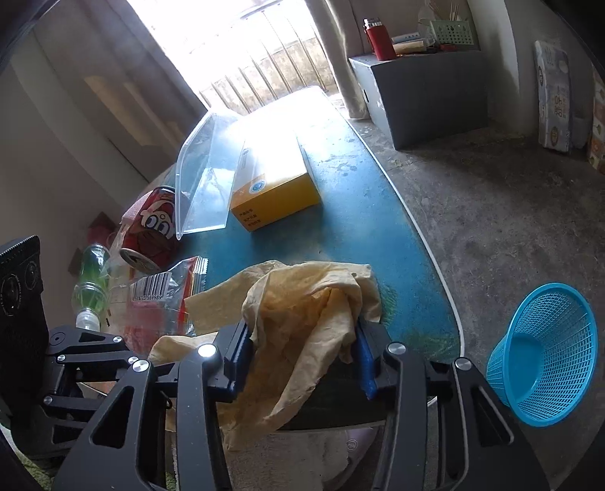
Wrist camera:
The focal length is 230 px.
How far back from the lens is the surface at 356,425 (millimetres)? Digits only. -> 86
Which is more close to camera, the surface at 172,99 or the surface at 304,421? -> surface at 304,421
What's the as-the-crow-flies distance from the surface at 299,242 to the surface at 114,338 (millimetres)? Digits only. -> 151
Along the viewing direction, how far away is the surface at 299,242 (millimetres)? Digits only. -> 168
